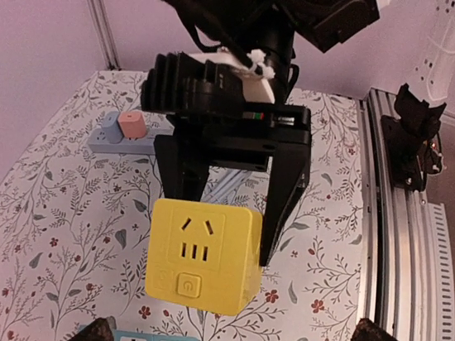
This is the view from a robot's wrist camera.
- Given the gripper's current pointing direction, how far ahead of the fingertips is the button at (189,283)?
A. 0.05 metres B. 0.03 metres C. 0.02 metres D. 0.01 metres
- A
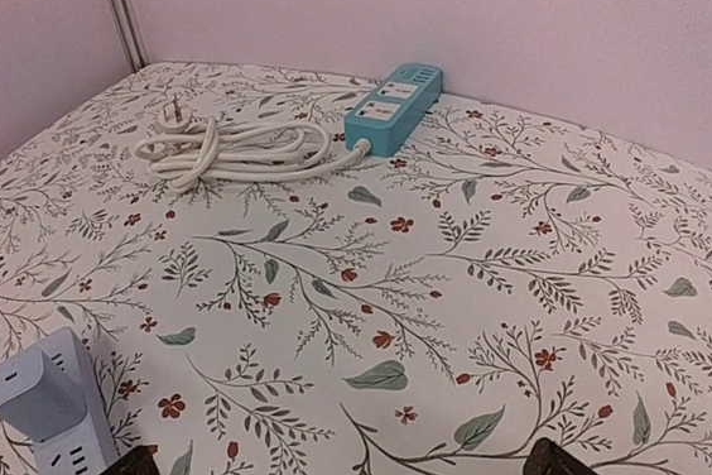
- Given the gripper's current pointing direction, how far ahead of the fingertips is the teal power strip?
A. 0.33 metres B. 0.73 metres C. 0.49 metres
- A
